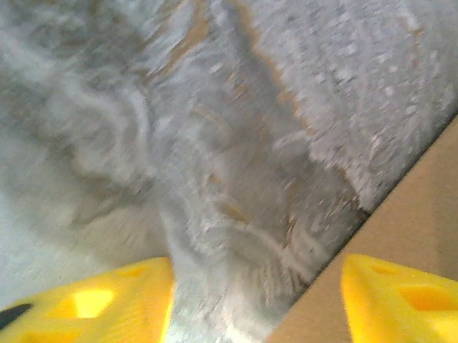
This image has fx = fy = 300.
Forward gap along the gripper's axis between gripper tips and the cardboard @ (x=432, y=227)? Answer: Around 0.6 in.
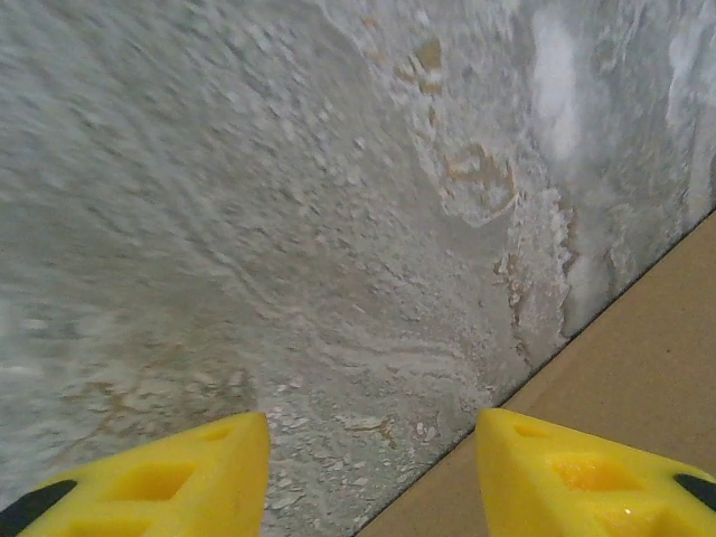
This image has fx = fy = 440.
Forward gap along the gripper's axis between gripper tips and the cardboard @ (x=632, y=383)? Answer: Around 1.3 in.
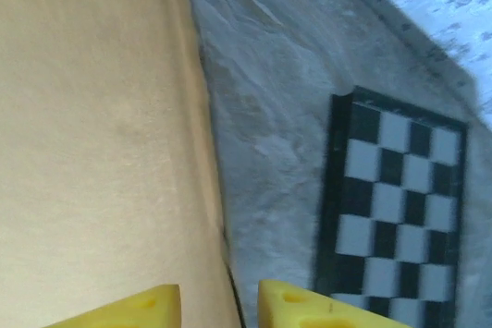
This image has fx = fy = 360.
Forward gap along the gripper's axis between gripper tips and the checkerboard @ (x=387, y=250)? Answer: Around 9.4 in.
